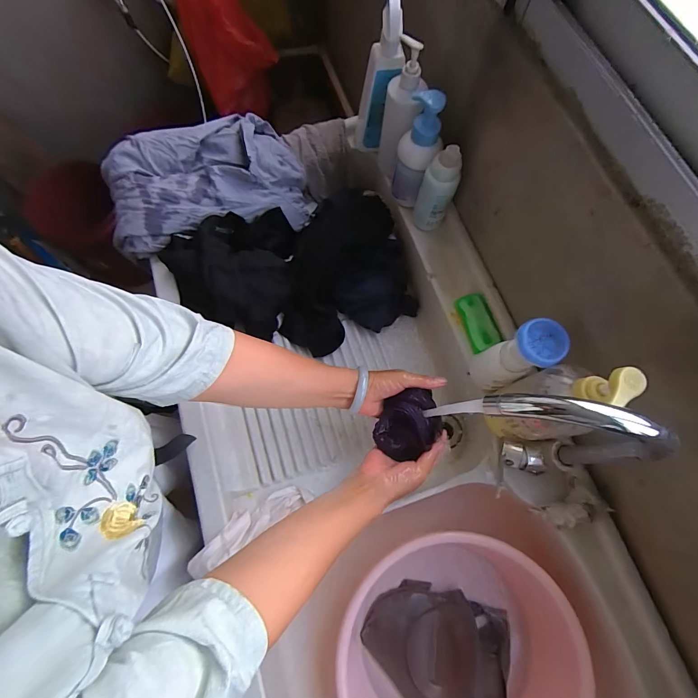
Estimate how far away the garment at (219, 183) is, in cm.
68.0
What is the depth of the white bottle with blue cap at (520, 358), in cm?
52.6
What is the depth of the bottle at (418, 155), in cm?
61.8
